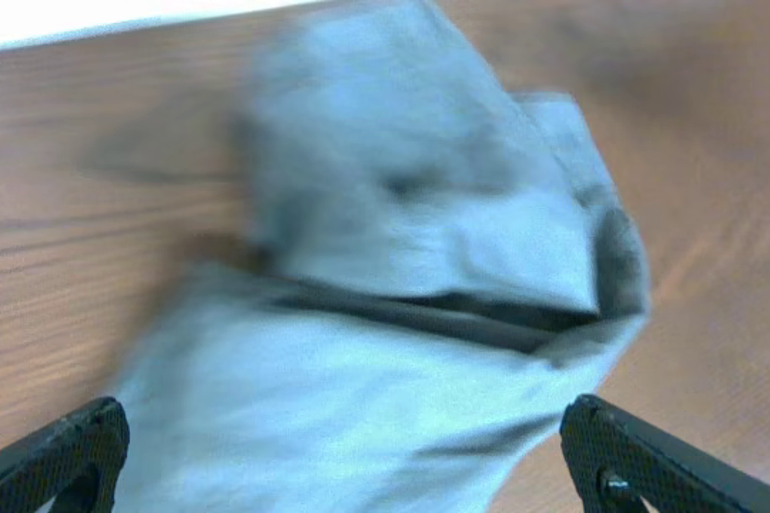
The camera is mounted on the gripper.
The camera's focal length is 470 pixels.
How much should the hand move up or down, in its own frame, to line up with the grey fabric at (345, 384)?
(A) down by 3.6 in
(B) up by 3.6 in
(A)
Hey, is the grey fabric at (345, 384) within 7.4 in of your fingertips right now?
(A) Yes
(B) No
(A)
